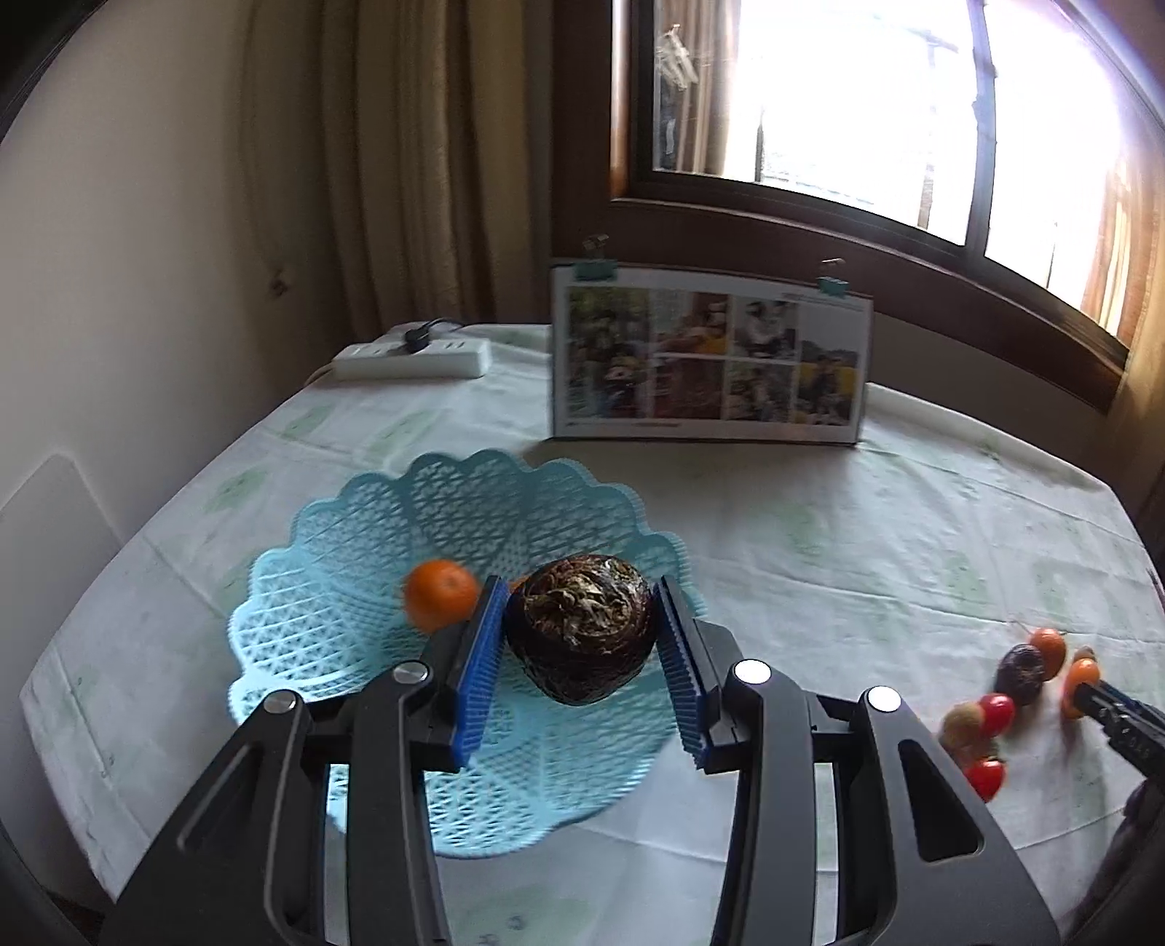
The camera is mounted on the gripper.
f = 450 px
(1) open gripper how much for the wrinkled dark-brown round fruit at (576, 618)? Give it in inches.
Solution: 1.5 in
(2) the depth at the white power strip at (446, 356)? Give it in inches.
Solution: 17.9 in
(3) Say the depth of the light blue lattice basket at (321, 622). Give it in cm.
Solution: 20.2 cm
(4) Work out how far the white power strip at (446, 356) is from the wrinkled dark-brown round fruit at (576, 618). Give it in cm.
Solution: 41.3 cm
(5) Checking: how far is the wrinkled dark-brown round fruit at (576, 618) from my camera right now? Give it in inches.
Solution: 4.1 in
